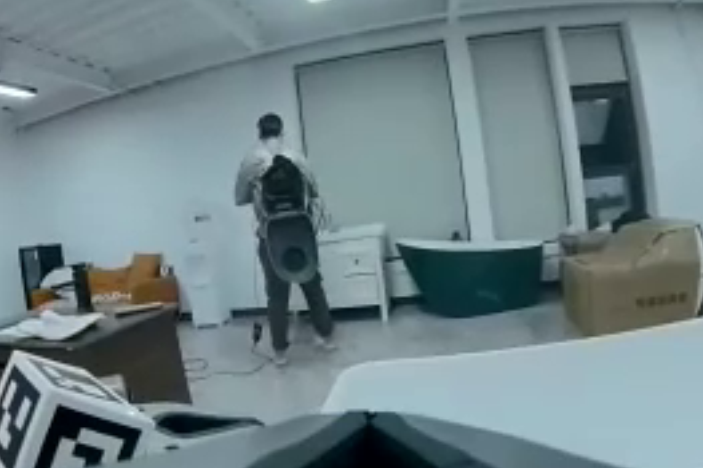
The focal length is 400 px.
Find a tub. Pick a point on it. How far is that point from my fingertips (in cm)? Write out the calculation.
Where the fingertips would meet: pixel (343, 414), depth ≈ 10.7 cm
Tub: pixel (461, 276), depth ≈ 314.2 cm
Forward = object depth - fingertip depth = 314.2 - 10.7 = 303.5 cm
Right of the fingertips ≈ 74.3 cm
Down from the fingertips ≈ 36.3 cm
Distance = √(forward² + right² + down²) = √(303.5² + 74.3² + 36.3²) = 314.6 cm
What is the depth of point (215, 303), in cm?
385.1
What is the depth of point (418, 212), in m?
3.92
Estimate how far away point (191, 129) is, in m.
4.11
